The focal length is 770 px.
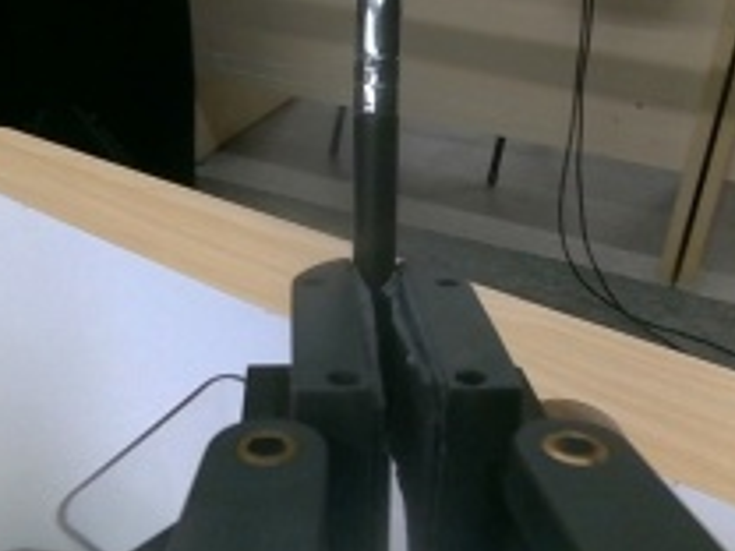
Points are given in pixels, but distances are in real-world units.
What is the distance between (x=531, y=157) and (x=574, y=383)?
5.234 ft

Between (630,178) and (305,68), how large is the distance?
0.743 m

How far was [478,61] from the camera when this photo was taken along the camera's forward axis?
1.424 m

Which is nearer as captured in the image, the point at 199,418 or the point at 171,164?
the point at 199,418

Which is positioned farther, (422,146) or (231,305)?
(422,146)

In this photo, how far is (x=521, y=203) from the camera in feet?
5.723

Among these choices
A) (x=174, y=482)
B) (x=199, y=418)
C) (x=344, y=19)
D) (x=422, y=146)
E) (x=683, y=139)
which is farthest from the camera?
(x=422, y=146)

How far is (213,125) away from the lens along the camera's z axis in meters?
1.956

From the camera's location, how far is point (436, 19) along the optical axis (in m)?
1.419

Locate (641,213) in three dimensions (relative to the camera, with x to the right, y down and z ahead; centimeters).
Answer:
(56.7, -12.9, 165.1)

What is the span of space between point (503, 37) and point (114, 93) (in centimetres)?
68.0

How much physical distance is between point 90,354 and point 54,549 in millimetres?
110

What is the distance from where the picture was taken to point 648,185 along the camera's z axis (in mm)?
1696

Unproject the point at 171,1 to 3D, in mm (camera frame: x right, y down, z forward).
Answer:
(-327, -456, 1254)

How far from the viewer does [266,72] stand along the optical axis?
1.662 metres

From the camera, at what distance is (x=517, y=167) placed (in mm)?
1872

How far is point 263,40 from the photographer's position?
1.619 meters

